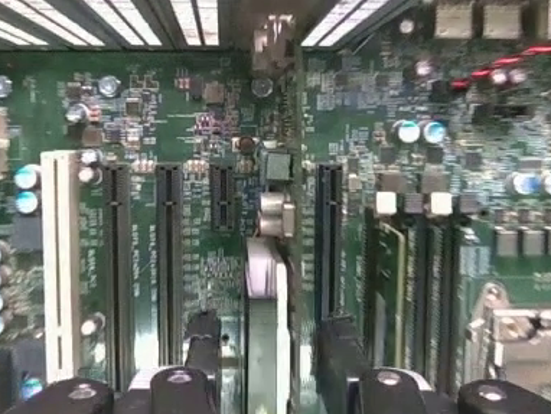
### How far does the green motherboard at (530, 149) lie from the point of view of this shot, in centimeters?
22.9 cm or so.

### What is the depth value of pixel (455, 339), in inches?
9.2 in from the camera.

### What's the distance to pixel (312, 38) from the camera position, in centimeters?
Estimated at 18.7 cm.

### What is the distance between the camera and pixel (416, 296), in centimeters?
23.1 cm.

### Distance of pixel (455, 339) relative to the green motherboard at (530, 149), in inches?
It's about 3.2 in.

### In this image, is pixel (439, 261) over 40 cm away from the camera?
no

